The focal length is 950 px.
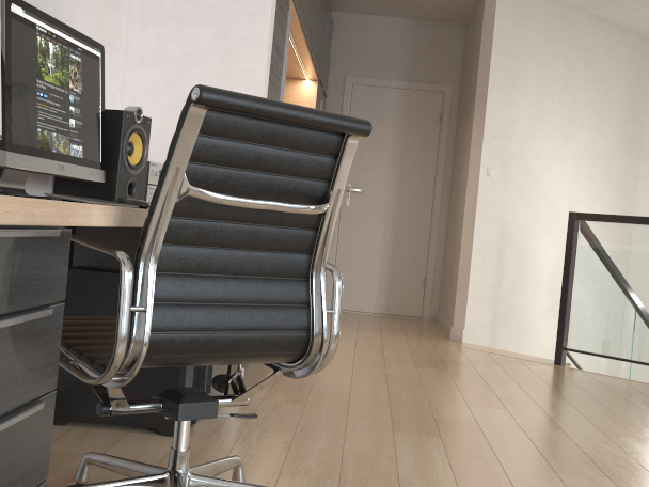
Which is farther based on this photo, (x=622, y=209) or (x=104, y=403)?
(x=622, y=209)

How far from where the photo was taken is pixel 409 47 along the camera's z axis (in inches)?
336

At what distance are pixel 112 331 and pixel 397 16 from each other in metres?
6.80

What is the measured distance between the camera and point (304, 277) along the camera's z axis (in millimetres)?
2162

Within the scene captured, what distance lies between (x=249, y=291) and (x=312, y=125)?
0.38 metres

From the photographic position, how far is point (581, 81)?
25.4ft

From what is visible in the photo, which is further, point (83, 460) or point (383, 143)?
point (383, 143)

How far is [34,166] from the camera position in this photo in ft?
8.75

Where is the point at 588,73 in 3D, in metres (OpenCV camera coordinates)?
(2.20, -1.41, 7.79)

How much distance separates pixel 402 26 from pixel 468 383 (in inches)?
176

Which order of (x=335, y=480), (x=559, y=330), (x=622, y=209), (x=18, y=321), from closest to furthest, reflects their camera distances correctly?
(x=18, y=321)
(x=335, y=480)
(x=559, y=330)
(x=622, y=209)

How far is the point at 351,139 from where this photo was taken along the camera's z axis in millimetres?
2079

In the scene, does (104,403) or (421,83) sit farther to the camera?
(421,83)

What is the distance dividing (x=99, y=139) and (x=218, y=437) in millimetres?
1079

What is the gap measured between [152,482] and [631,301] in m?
4.33

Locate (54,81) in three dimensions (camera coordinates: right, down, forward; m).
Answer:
(-0.79, -0.48, 2.80)

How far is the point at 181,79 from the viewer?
4.03 meters

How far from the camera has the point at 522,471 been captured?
3150mm

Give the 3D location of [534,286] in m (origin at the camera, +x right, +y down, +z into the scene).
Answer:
(1.67, 0.34, 7.51)

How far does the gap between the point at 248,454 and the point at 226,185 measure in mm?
1363

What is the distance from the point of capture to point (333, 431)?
3494 millimetres

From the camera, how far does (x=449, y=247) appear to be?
7.98m

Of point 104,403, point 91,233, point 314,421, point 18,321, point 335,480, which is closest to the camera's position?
point 18,321
